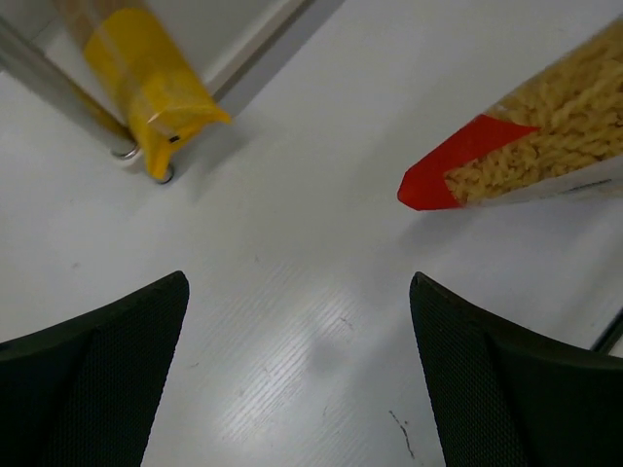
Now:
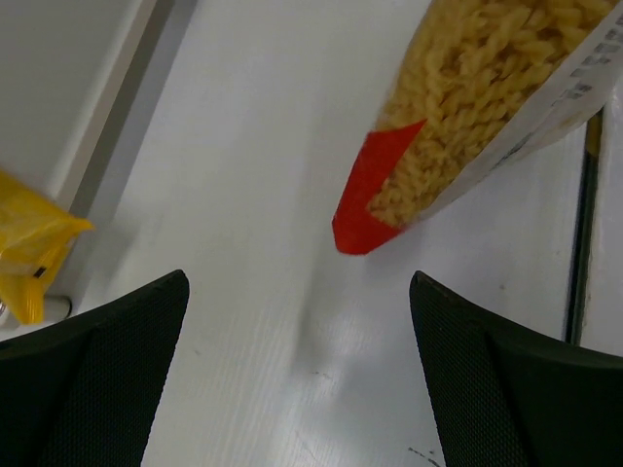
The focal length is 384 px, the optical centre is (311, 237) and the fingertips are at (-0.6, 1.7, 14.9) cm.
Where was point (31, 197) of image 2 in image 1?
[191, 76]
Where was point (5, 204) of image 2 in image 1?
[173, 74]
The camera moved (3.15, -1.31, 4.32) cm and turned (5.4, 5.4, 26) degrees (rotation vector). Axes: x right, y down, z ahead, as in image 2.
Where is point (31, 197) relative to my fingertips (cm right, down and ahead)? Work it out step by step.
In image 1: (191, 76)
Lens distortion: small
Without the rotation = (191, 76) rotated by (-5.4, -5.4, -26) degrees = (103, 187)
Disparity in x = 103 − 31 = 72 px
Pixels from centre = 103 − 311 = -208 px
Depth = (focal length × move right − pixels from centre × move ahead) ÷ disparity = (384 × 3.15 − (-208) × 4.32) ÷ 72 = (1209.6 − (-898.56)) ÷ 72 = 2108.16 ÷ 72 = 29.3 cm
Right of the camera ≈ -21.7 cm
Down from the camera ≈ -3.0 cm
Offset = (right, down, depth) − fingertips = (-21.7, -3.0, 29.3) − (-0.6, 1.7, 14.9) = (-21.1, -4.7, 14.4) cm
Between the fingers? no
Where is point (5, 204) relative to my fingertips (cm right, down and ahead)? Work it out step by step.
In image 1: (173, 74)
Lens distortion: small
Without the rotation = (173, 74) rotated by (-5.4, -5.4, -26) degrees = (84, 193)
Disparity in x = 84 − 5 = 79 px
Pixels from centre = 84 − 311 = -227 px
Depth = (focal length × move right − pixels from centre × move ahead) ÷ disparity = (384 × 3.15 − (-227) × 4.32) ÷ 79 = (1209.6 − (-980.64)) ÷ 79 = 2190.24 ÷ 79 = 27.7 cm
Right of the camera ≈ -22.4 cm
Down from the camera ≈ -2.4 cm
Offset = (right, down, depth) − fingertips = (-22.4, -2.4, 27.7) − (-0.6, 1.7, 14.9) = (-21.8, -4.1, 12.8) cm
Between the fingers? no
